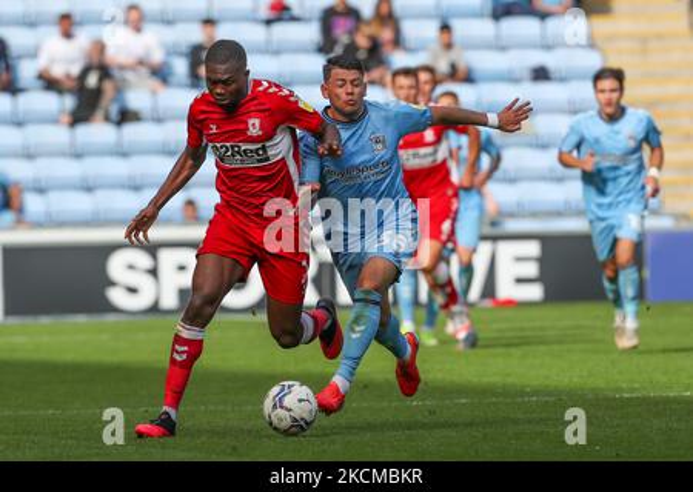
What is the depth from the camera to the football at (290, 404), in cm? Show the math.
Opposite edges: (262, 407), (318, 407)
True span across the line of sight ≈ 28.8 cm
Span in pixels = 318 - 262 = 56 px
Focal length ≈ 1830 px
Distance = focal length × true span / span in pixels = 1830 × 28.8 / 56 = 941.1 cm
